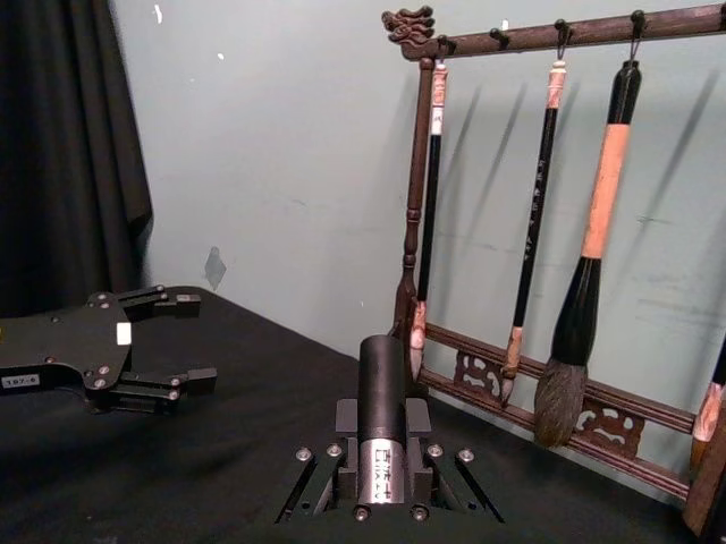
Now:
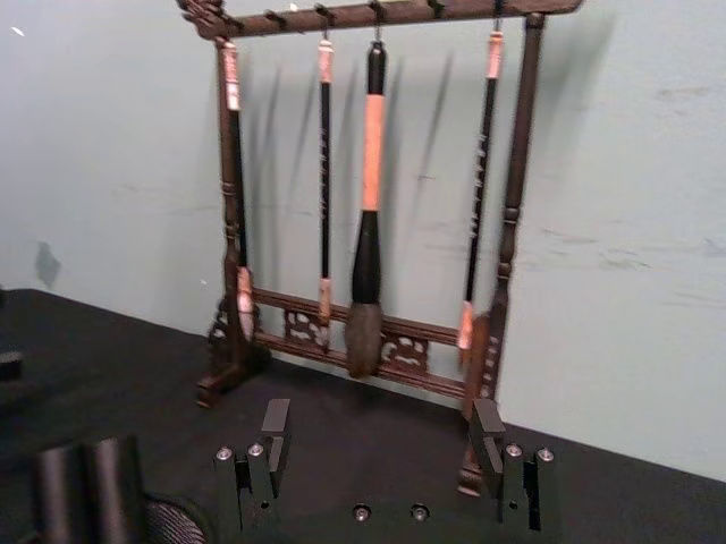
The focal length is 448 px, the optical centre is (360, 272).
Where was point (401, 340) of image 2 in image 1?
[605, 411]
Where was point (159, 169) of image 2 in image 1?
[332, 187]
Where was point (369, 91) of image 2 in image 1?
[610, 119]
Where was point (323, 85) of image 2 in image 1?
[550, 111]
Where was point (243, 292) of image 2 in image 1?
[417, 328]
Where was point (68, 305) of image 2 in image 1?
[230, 307]
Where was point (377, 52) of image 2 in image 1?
[628, 74]
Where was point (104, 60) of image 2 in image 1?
[293, 81]
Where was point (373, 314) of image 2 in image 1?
[579, 378]
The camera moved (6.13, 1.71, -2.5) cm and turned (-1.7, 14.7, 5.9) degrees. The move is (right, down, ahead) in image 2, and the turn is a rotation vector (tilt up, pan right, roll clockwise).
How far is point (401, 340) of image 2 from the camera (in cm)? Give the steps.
In image 1: (605, 411)
Lens distortion: small
With the camera's turn undone = (605, 411) rotated by (1.7, -14.7, -5.9) degrees = (481, 366)
Disparity in x = 481 - 401 = 80 px
Pixels from centre = 481 - 360 = 121 px
Depth = (focal length * move right - pixels from centre * move ahead) / disparity = (448 * 6.13 - 121 * (-2.5)) / 80 = (2746.24 - (-302.5)) / 80 = 3048.74 / 80 = 38.1 cm
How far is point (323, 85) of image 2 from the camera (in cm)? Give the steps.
In image 1: (550, 111)
Lens distortion: small
With the camera's turn undone = (550, 111) rotated by (1.7, -14.7, -5.9) degrees = (410, 95)
Disparity in x = 410 - 323 = 87 px
Pixels from centre = 410 - 360 = 50 px
Depth = (focal length * move right - pixels from centre * move ahead) / disparity = (448 * 6.13 - 50 * (-2.5)) / 87 = (2746.24 - (-125)) / 87 = 2871.24 / 87 = 33.0 cm
